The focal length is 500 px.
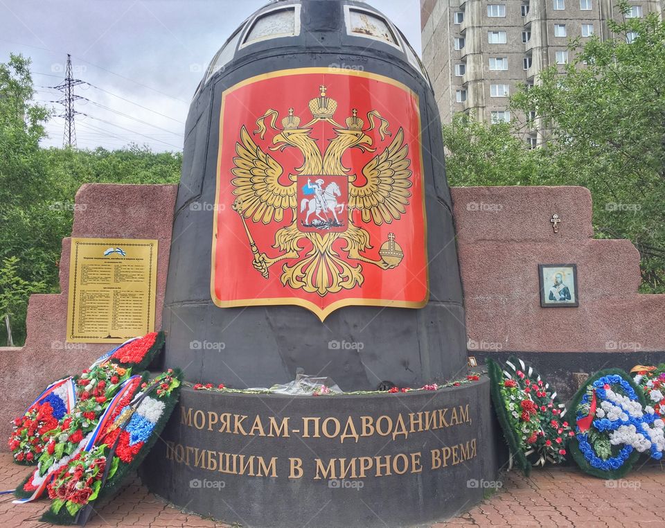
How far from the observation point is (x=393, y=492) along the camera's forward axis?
433cm

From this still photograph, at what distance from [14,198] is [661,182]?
14556 millimetres

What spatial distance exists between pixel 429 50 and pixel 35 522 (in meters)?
46.5

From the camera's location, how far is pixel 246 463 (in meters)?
4.35

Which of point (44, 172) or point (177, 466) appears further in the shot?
point (44, 172)

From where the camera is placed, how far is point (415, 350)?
199 inches

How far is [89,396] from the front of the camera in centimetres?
535

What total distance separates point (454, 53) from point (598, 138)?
99.1 feet

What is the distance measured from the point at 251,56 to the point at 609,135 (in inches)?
377

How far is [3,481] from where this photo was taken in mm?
5516

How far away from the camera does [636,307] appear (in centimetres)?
666

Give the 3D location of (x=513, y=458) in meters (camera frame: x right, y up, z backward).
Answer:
(2.01, -2.15, -5.51)

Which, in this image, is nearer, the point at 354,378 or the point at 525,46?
the point at 354,378

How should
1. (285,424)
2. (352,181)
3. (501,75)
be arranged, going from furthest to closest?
(501,75)
(352,181)
(285,424)

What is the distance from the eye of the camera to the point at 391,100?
18.0 feet

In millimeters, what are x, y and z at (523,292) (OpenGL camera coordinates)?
(2574, -378, -6703)

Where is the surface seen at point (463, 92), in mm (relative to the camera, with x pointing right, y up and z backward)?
(10299, 13452, -39000)

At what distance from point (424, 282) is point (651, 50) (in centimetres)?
1085

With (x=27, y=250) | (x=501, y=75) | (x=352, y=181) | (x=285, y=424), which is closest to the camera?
(x=285, y=424)

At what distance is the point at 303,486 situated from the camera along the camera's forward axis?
4.23 m

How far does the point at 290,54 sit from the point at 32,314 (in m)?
4.70

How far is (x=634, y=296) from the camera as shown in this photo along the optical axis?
21.9 feet
